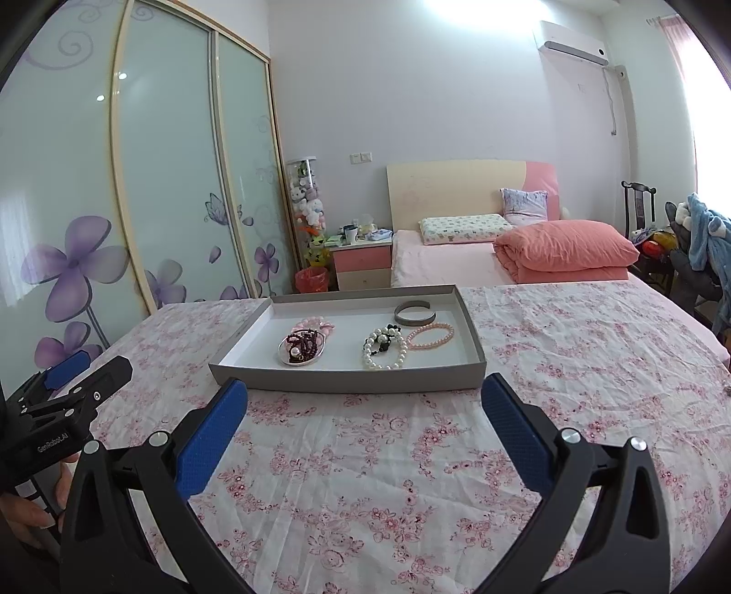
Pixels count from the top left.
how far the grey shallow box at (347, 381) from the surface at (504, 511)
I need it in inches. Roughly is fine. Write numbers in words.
eight inches

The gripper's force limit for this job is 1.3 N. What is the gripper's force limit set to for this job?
It is 1.3 N.

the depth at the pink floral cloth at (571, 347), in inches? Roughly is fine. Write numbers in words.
eleven inches

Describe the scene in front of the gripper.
The gripper faces a surface covered in a floral cloth, with a shallow box holding bracelets and hair ties. Behind it is a bedroom with a bed, a nightstand and a wall-mounted air conditioner. Frosted sliding doors with flower and butterfly designs stand on the left.

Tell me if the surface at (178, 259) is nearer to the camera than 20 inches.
nope

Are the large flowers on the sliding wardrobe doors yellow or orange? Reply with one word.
Purple

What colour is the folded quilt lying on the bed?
The folded quilt is pink.

